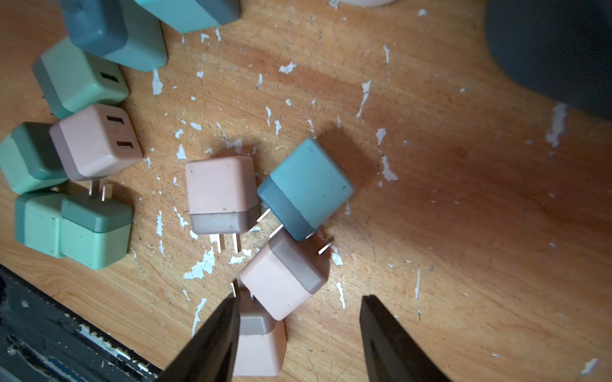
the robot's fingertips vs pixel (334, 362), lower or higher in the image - Higher.
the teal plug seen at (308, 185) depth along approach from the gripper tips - 4.6 centimeters.
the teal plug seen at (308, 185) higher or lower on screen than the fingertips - Higher.
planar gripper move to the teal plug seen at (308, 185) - 0.4 centimeters right, then 3.4 centimeters up.
